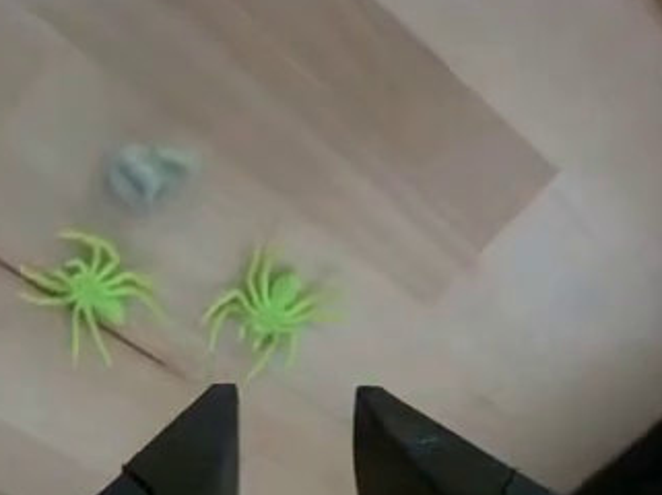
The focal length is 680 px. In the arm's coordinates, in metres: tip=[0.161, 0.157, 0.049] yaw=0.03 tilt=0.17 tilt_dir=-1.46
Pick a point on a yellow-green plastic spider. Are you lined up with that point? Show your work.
Yellow-green plastic spider: at (277, 304)
Going straight down, the gripper lands at: (289, 268)
Gap right in the image: about -0.002 m
Gap up in the image: about -0.009 m
Image right, in the arm's axes = (cos(yaw), sin(yaw)) = (cos(0.03), sin(0.03)) = (1.000, 0.030)
Image up, in the arm's axes = (-sin(yaw), cos(yaw)) = (-0.030, 1.000)
Move = gap right * image right + gap up * image up = -0.002 * (1.000, 0.030) + (-0.009) * (-0.030, 1.000) = (-0.002, -0.009) m
New position = tip + move = (0.161, 0.157) + (-0.002, -0.009) = (0.159, 0.148) m
Distance to move = sqrt((-0.002)^2 + (-0.009)^2) = 0.009 m
Lined up (within 0.02 m)? 0.009 < 0.02, so yes
